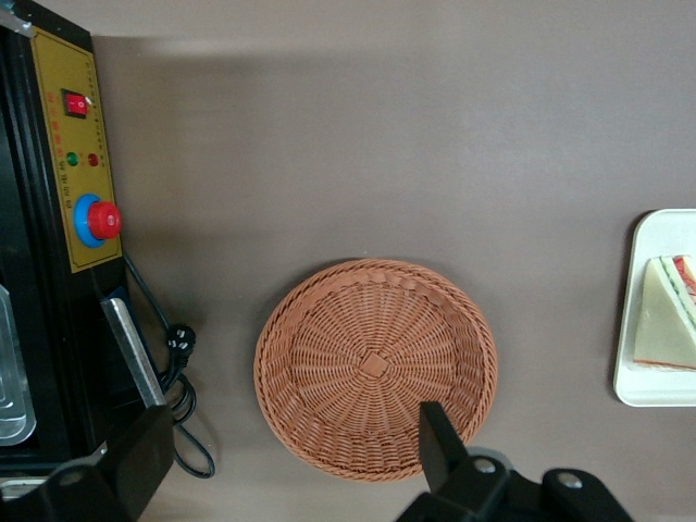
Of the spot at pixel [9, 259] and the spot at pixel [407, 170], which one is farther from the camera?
The spot at pixel [407, 170]
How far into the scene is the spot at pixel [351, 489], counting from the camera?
60.9 centimeters
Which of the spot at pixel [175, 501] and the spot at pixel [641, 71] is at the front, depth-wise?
The spot at pixel [641, 71]
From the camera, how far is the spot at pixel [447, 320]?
53.0 centimeters
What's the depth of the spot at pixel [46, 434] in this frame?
43.9 centimeters
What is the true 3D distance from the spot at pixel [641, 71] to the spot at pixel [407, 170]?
29.0 centimeters
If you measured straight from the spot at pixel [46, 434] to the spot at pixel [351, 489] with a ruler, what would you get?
39.2 centimeters
